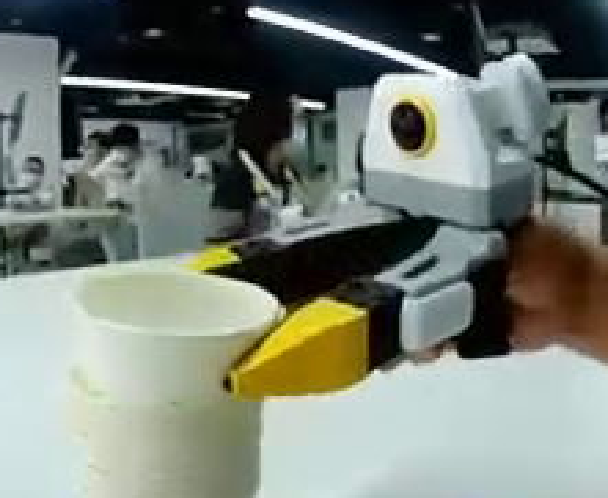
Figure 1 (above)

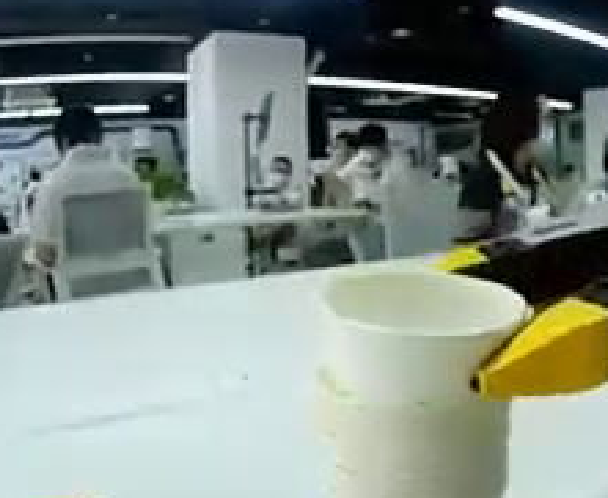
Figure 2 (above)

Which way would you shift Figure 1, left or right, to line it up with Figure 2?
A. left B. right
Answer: B
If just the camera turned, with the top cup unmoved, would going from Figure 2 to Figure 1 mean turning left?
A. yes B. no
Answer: B
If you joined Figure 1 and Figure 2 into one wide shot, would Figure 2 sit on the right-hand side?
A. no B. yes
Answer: A
